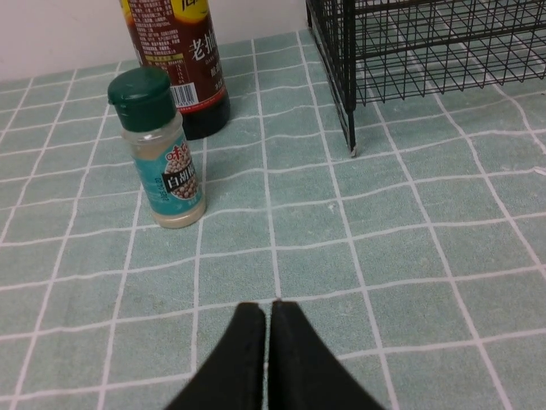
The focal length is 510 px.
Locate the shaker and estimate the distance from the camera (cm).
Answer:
(162,154), 30.9 cm

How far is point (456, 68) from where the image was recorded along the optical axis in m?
0.454

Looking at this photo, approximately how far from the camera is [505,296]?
0.277m

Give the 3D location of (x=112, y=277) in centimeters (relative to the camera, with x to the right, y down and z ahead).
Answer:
(-10.1, 4.5, 32.1)

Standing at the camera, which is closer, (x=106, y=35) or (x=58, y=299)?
(x=58, y=299)

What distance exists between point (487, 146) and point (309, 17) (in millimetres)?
263

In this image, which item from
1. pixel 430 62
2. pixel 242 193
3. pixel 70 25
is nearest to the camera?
pixel 242 193

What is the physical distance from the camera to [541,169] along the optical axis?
0.346m

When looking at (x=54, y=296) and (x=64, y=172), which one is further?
(x=64, y=172)

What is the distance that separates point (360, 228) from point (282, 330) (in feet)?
0.768

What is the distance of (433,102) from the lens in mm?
419

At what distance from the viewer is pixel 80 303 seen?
30.8 cm

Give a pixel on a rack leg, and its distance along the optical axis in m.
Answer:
[352, 150], 0.381 m

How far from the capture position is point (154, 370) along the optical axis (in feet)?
0.878

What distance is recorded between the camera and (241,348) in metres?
0.092

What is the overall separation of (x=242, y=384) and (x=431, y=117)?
1.193 feet

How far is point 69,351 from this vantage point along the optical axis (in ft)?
0.928

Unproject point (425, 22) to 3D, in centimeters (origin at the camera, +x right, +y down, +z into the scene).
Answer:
(15.3, -18.4, 52.9)

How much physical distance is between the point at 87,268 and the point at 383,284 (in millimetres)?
187
